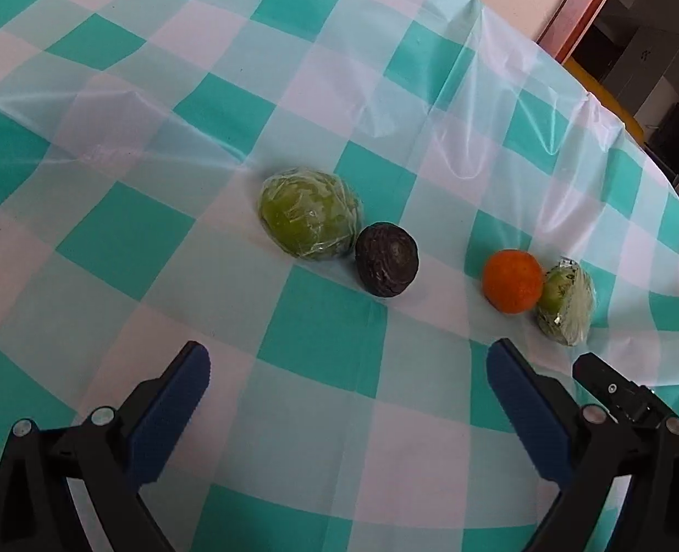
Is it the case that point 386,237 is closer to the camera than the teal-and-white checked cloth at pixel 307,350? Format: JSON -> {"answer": false}
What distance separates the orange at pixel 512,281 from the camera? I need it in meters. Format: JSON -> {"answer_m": 0.201}
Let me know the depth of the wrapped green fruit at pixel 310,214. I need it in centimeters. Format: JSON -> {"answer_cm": 16.9}
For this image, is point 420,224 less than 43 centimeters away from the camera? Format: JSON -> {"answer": true}
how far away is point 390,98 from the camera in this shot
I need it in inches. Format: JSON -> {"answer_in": 8.8}
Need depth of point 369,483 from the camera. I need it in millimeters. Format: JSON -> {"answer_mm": 123}
